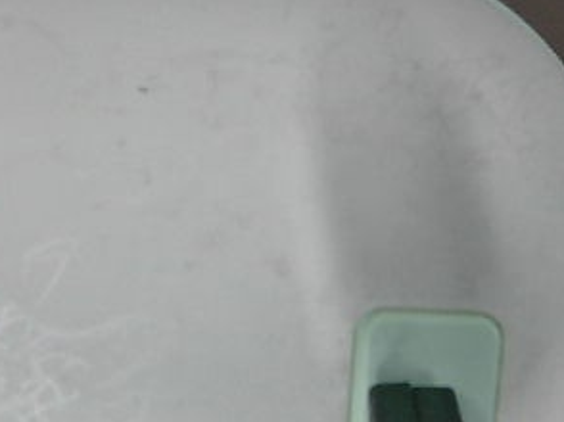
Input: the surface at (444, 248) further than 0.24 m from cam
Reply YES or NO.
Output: NO
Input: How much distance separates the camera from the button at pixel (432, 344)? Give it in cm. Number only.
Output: 15.5
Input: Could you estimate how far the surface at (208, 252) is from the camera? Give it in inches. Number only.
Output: 6.1
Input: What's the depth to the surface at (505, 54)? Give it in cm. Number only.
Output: 14.9
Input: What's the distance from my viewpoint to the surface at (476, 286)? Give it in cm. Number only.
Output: 15.3
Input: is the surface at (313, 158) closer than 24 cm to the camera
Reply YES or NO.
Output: YES
